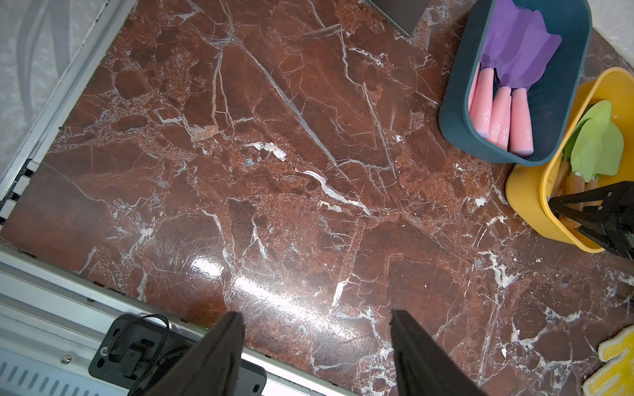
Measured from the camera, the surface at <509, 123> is 336 mm away.
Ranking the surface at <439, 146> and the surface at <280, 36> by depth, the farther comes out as the surface at <439, 146>.
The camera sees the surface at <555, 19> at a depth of 341 mm.
